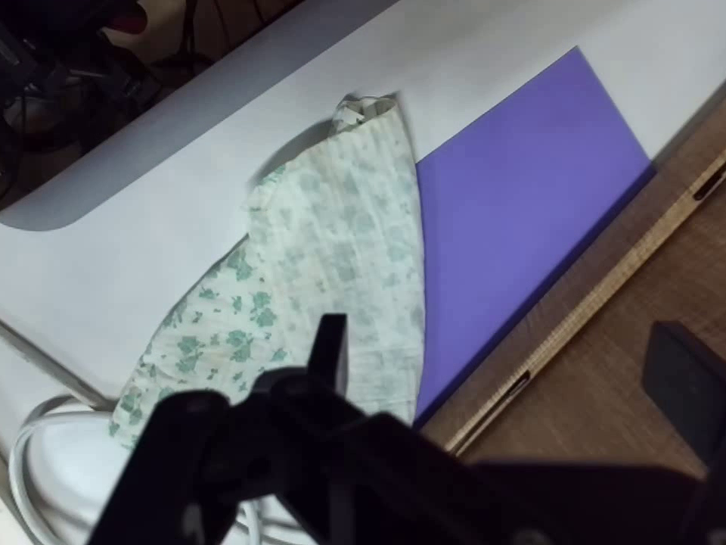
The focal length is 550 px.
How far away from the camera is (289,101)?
15.05 inches

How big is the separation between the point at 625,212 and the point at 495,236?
8.9 cm

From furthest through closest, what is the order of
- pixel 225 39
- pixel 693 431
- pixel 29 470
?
pixel 225 39 → pixel 29 470 → pixel 693 431

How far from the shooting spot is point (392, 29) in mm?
365

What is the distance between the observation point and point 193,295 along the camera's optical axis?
413 mm

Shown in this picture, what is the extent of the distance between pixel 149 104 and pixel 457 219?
25.7 centimetres

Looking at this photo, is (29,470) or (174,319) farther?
(29,470)

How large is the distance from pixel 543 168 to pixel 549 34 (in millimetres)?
87

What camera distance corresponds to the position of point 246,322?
408mm

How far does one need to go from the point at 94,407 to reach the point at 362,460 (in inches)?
16.57

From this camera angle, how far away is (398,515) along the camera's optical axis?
0.082 m

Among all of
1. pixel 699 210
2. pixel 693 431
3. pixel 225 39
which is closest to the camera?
pixel 693 431

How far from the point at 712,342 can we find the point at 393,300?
203 millimetres

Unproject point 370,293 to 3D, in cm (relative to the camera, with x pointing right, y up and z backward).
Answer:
(0.6, -1.5, -40.5)

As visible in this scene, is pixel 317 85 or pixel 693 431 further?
pixel 317 85

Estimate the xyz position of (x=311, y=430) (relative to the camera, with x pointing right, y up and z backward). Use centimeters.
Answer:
(-0.9, -2.9, -10.2)

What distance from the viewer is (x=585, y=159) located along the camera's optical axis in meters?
0.378

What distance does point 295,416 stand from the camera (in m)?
0.107

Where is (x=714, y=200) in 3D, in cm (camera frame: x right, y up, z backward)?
(22.2, 4.6, -33.8)

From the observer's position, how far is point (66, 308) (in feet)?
1.423

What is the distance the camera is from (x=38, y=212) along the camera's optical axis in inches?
16.37

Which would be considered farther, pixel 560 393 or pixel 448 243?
pixel 448 243

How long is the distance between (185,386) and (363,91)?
248 millimetres
